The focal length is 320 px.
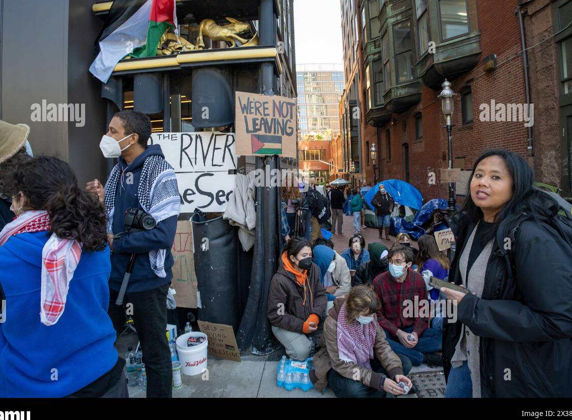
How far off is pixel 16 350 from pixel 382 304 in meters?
3.49

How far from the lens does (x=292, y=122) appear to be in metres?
4.10

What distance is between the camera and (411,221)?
448 inches

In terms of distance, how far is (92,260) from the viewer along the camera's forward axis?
1.58 metres

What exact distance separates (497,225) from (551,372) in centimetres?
77

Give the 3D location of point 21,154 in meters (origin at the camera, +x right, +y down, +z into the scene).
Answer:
(-1.85, -0.39, 2.20)

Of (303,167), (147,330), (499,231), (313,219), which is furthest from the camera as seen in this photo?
(303,167)

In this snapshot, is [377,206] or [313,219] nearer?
[313,219]

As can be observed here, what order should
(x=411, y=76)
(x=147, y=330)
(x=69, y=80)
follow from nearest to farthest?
(x=147, y=330)
(x=69, y=80)
(x=411, y=76)

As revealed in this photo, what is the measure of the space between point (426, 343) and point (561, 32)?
8771 mm

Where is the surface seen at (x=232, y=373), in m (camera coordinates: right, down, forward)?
(-0.58, 1.75, 3.45)

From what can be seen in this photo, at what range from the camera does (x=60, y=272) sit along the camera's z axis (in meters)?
1.39

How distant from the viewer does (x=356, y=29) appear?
29.5m

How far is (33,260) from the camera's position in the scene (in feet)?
4.52

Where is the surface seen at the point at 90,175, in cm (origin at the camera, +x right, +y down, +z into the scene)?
(-291, -52, 470)

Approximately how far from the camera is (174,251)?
4013 mm

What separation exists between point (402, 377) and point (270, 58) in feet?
12.6

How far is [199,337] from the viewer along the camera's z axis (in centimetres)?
358

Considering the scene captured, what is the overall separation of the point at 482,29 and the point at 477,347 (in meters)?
12.7

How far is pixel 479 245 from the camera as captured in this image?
1980 millimetres

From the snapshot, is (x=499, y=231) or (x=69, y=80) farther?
(x=69, y=80)

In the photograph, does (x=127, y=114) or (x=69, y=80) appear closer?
(x=127, y=114)

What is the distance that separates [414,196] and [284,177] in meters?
8.33
